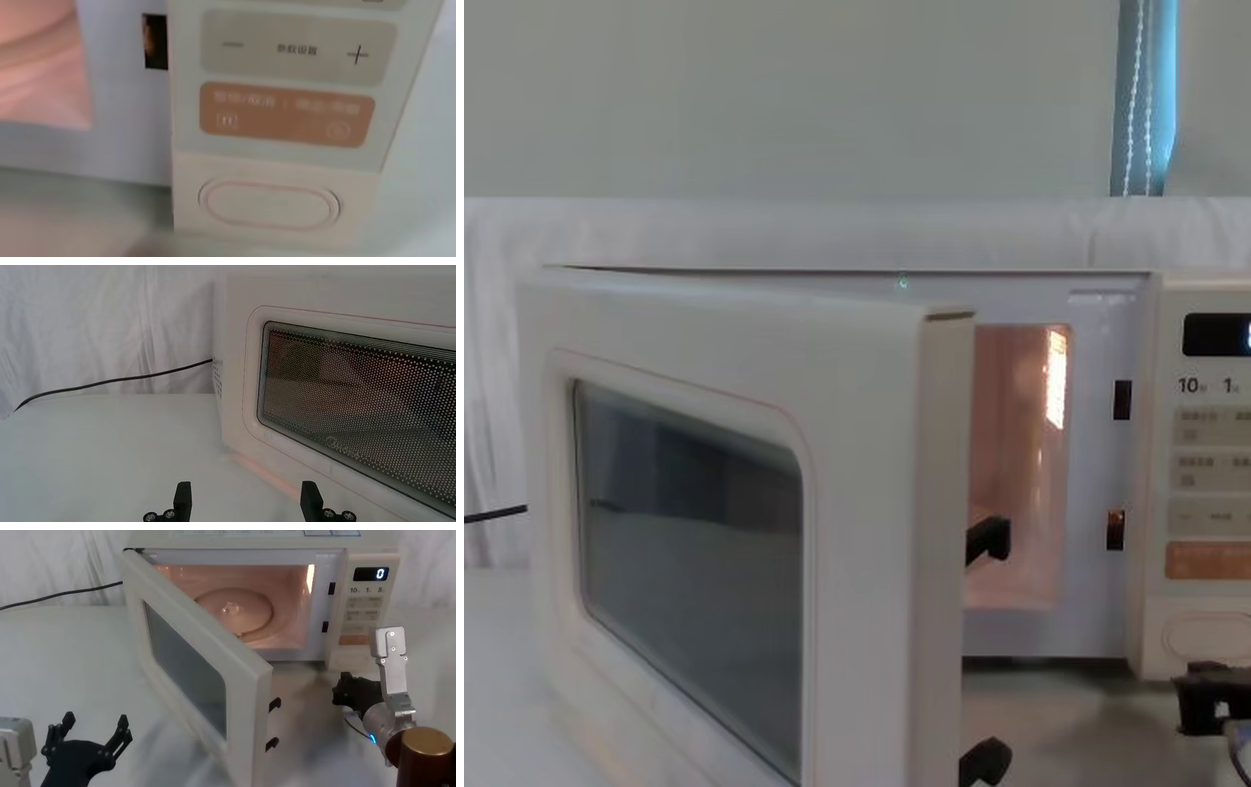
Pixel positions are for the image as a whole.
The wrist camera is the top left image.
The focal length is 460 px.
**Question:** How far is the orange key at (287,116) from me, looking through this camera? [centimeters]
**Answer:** Around 15.7 cm

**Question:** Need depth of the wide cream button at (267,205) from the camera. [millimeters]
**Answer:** Around 186 mm

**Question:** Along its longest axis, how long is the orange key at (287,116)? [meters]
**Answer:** Around 0.058 m

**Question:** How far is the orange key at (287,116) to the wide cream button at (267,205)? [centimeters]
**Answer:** Around 4.6 cm

